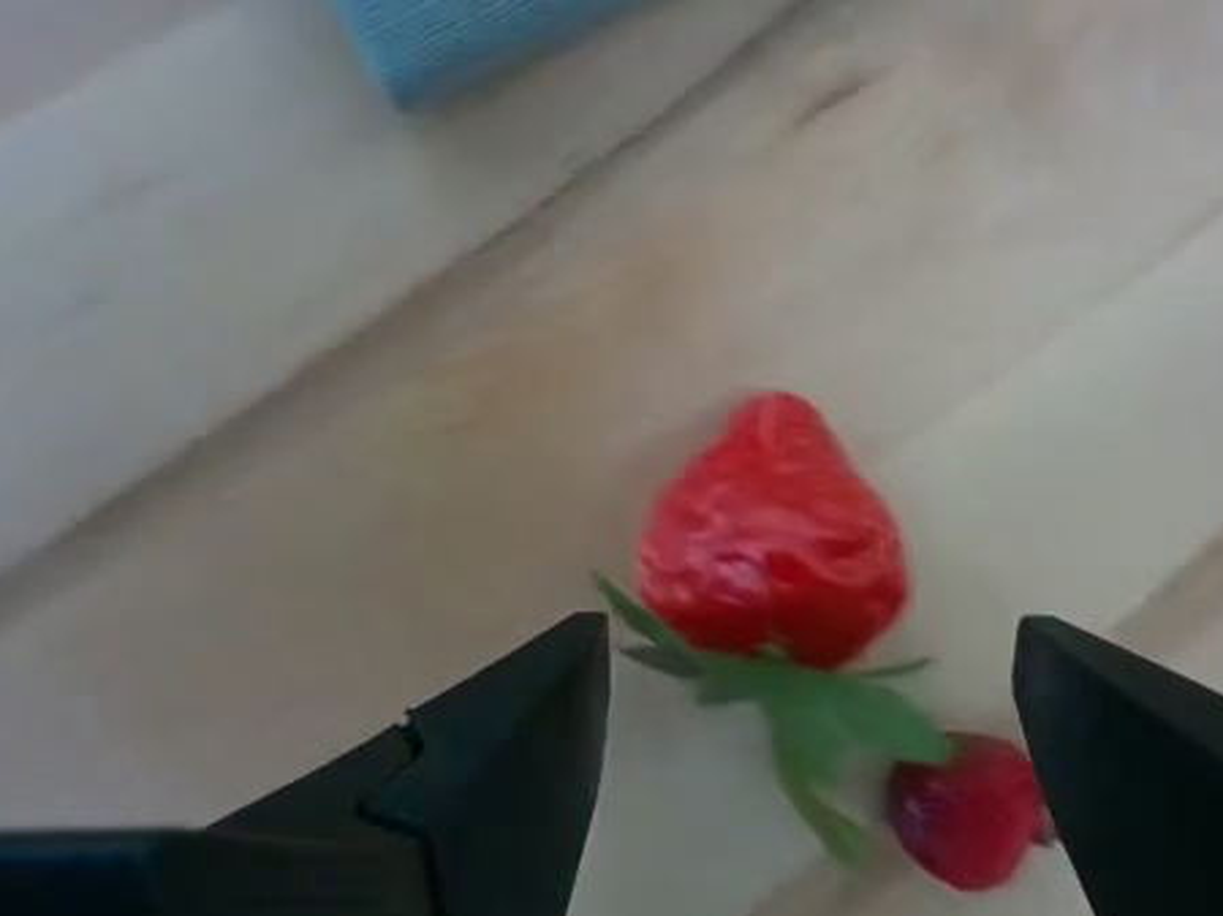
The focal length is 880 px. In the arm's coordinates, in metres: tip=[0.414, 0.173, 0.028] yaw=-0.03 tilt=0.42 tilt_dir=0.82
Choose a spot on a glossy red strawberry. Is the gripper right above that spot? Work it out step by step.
Glossy red strawberry: pixel (773, 534)
Spot straight below the gripper: (817, 650)
Offset right in the image ≈ -0.008 m
Offset up in the image ≈ 0.016 m
Image right, in the arm's axes = (cos(yaw), sin(yaw)) = (cos(-0.03), sin(-0.03)) = (1.000, -0.030)
Image up, in the arm's axes = (-sin(yaw), cos(yaw)) = (0.030, 1.000)
Move = offset right * image right + offset up * image up = -0.008 * (1.000, -0.030) + 0.016 * (0.030, 1.000) = (-0.008, 0.016) m
Target = tip + move = (0.414, 0.173) + (-0.008, 0.016) = (0.406, 0.189) m
Length of the move = sqrt((-0.008)^2 + 0.016^2) = 0.018 m
Lined up (within 0.02 m)? 0.018 < 0.02, so yes
